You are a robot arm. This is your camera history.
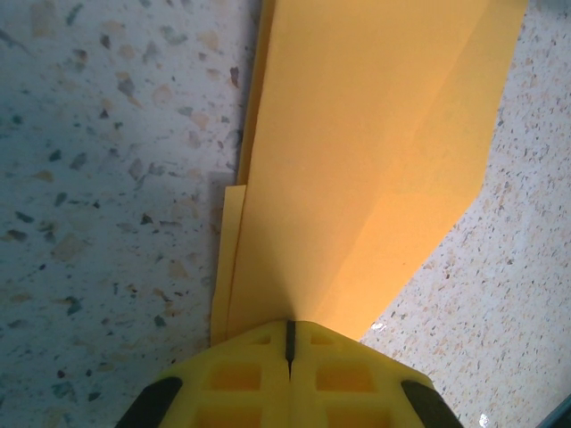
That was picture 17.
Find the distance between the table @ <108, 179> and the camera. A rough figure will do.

~6 centimeters

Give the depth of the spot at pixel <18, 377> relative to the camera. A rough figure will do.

~6 centimeters

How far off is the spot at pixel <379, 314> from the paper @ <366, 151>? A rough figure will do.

~6 centimeters

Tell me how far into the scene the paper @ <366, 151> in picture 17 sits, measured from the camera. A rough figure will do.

~9 centimeters

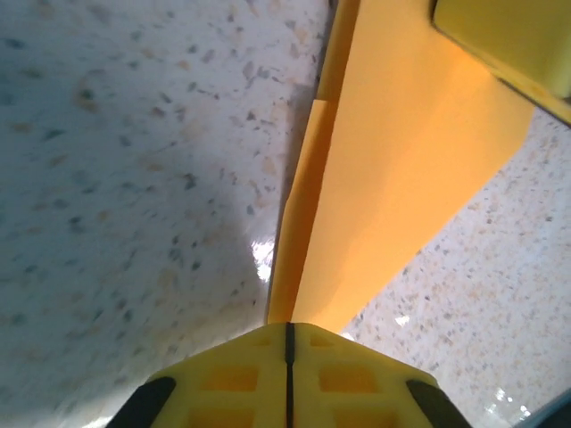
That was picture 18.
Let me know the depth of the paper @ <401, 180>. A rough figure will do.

~11 centimeters

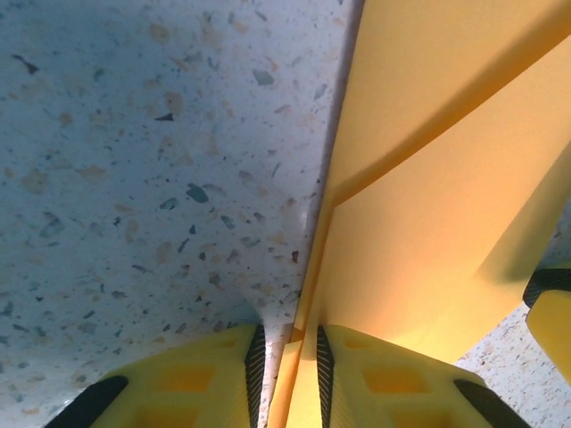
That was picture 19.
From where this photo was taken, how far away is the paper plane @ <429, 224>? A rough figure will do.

~10 centimeters

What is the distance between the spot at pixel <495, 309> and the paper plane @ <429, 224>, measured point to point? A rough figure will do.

~6 centimeters

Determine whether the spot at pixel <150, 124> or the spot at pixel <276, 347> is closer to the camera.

the spot at pixel <150, 124>

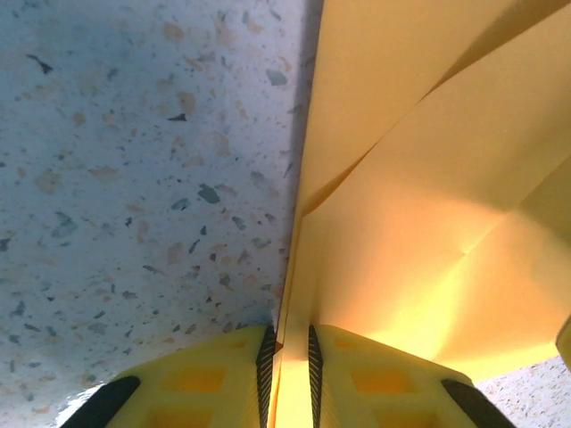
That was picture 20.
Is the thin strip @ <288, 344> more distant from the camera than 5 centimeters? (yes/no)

yes

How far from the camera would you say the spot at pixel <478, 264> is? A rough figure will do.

~10 centimeters

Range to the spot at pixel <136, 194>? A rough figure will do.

~7 centimeters

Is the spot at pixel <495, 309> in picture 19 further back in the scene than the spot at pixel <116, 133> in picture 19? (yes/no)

yes

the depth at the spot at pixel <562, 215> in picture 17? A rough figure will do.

~18 centimeters

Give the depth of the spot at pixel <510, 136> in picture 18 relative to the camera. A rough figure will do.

~13 centimeters

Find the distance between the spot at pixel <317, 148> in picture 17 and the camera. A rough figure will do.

~8 centimeters

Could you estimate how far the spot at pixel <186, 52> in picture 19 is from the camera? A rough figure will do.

~6 centimeters

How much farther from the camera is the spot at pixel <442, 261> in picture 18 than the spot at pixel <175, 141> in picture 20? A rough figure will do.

7 centimeters

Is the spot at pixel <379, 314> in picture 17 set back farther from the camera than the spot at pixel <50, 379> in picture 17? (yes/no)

yes

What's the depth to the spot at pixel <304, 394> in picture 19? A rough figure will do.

~11 centimeters

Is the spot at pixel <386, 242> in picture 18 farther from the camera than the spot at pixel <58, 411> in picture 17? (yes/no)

yes

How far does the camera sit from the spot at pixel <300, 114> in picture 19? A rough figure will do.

~7 centimeters

